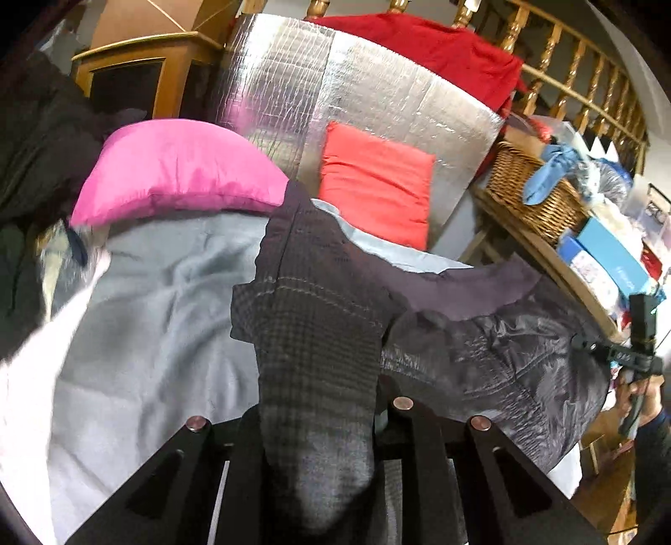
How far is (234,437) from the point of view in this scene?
2.61 inches

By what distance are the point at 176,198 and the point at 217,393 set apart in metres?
0.256

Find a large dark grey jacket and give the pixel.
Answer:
[482, 356]

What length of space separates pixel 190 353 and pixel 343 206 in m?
0.536

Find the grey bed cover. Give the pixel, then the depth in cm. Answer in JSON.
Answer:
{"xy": [159, 319], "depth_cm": 27.1}

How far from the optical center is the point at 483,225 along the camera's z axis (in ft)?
3.205

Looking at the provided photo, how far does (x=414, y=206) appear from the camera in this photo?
732 mm

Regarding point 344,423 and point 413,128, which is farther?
point 413,128

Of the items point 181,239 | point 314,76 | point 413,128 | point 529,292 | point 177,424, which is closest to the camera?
point 177,424

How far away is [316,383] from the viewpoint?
0.071m

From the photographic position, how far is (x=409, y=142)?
0.728 metres

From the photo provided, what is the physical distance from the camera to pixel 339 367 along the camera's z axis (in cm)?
7.8

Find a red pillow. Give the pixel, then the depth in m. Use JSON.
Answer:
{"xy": [378, 180], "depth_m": 0.696}

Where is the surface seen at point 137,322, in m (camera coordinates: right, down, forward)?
(-0.247, 0.042, 0.255)

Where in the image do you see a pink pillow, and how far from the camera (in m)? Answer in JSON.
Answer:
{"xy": [176, 172], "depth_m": 0.261}

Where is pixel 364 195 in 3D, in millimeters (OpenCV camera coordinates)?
(86, -262, 681)

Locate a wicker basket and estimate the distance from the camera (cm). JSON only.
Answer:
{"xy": [511, 173], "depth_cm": 60.4}

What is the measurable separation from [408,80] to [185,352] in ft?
2.895

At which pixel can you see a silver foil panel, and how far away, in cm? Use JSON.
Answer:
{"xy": [357, 92], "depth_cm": 60.9}

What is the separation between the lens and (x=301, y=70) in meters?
0.542

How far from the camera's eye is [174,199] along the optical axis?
0.289 metres

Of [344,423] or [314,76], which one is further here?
[314,76]

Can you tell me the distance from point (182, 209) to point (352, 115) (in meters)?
0.596
